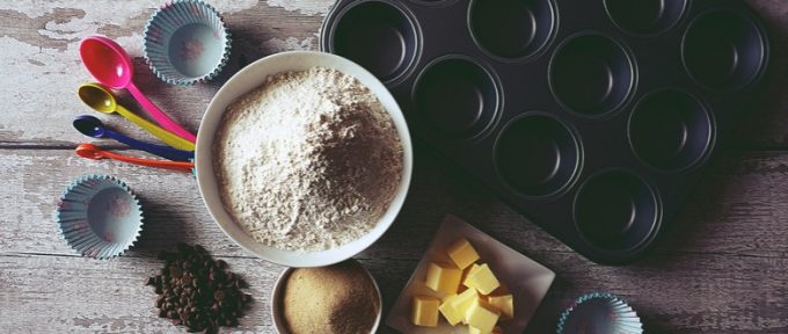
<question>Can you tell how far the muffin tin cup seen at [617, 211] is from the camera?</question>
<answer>82.1cm</answer>
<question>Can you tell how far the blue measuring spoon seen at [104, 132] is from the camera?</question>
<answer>81.8cm</answer>
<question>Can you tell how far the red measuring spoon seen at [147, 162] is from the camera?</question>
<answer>81.6cm</answer>
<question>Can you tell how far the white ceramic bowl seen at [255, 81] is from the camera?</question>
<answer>75.4cm</answer>
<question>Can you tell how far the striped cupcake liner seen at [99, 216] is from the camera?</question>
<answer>83.0cm</answer>
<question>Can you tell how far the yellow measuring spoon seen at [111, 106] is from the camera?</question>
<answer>82.0cm</answer>
